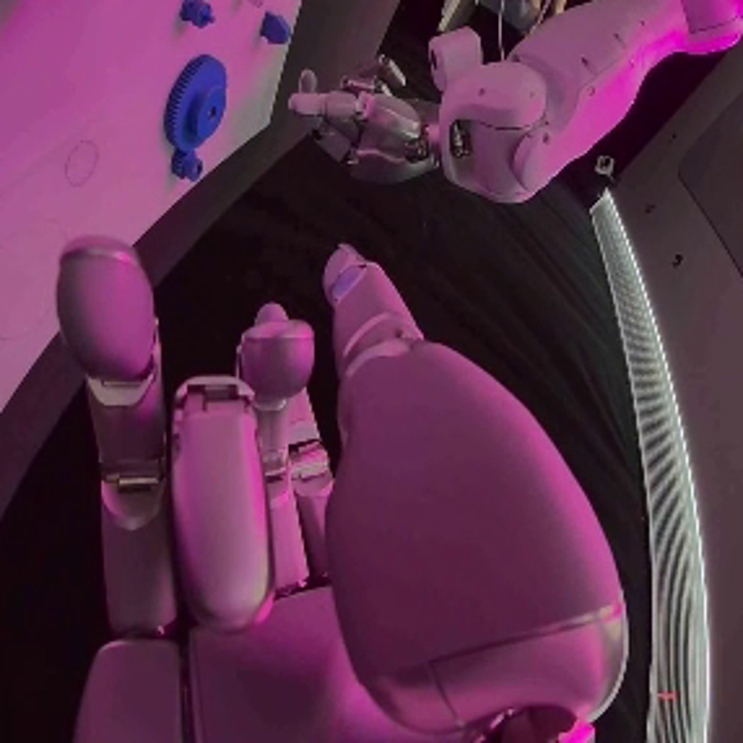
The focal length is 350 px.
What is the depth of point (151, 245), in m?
0.290
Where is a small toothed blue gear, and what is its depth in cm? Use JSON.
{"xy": [196, 100], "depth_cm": 20.1}
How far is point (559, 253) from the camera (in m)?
1.673
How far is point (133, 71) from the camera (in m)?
0.146
